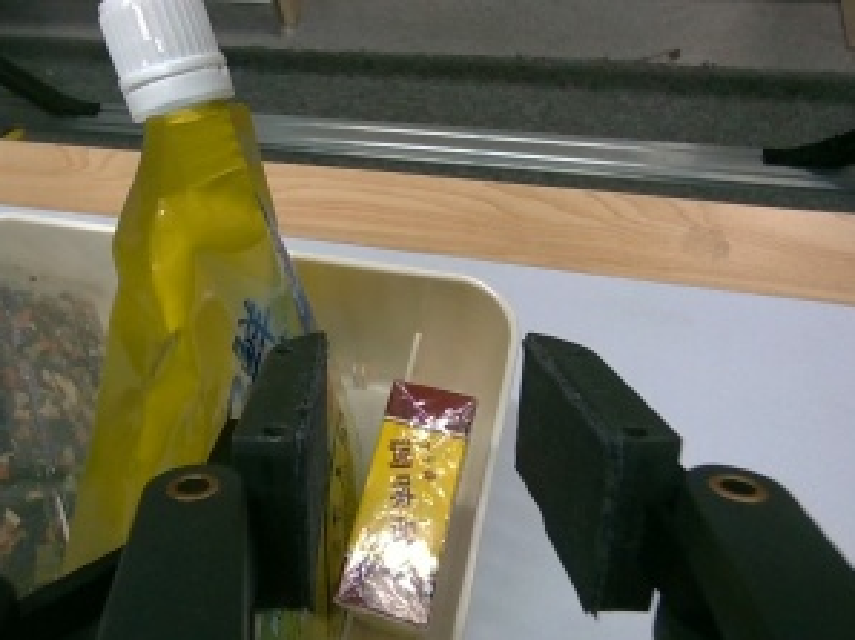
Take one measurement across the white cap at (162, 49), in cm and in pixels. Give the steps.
Real span ≈ 1.9 cm
Endpoints: (114, 64), (213, 35)
Span in pixels = √((213 - 114)² + (64 - 35)²) = 103 px
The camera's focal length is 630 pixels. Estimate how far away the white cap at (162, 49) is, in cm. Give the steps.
Depth = focal length · real span / span in pixels = 630 · 1.9 / 103 = 11.6 cm
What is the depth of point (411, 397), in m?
0.166
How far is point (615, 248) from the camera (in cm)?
34.9
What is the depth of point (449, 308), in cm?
23.0
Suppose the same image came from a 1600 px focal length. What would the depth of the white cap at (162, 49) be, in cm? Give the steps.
Depth = focal length · real span / span in pixels = 1600 · 1.9 / 103 = 29.5 cm
